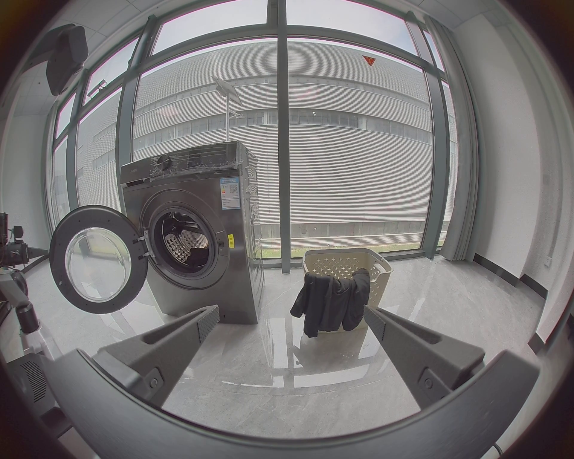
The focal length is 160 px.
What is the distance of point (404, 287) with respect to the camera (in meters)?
0.950

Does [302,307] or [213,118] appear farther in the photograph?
[213,118]

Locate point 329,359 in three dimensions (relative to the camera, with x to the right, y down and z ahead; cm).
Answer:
(18.1, 56.6, 53.3)

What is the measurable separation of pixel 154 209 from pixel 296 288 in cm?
94.5

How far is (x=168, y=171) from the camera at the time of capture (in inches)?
18.61

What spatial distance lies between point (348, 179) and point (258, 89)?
39.86 inches

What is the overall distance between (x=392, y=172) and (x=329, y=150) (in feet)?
1.971

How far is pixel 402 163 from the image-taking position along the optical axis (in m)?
1.113

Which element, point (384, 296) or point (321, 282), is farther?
point (384, 296)

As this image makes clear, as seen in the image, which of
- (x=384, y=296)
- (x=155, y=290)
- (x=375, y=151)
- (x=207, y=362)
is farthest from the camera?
(x=375, y=151)

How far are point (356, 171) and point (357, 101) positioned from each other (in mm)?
585

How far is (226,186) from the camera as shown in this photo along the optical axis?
513 mm

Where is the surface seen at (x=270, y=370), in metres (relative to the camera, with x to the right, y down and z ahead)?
(-0.073, 0.585, 0.495)

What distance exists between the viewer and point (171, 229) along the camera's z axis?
25.35 inches

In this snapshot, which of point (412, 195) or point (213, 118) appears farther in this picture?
point (412, 195)

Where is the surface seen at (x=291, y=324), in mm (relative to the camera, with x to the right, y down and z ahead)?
(22, 505, 744)

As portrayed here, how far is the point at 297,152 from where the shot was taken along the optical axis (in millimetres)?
1060

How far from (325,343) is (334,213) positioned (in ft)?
2.982

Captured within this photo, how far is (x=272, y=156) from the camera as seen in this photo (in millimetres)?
1072

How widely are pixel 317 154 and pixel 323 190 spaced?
0.273m

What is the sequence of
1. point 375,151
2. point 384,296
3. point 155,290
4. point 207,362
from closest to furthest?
point 207,362 < point 155,290 < point 384,296 < point 375,151

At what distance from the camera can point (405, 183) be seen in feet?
3.822

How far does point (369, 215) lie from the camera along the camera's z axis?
4.055 ft
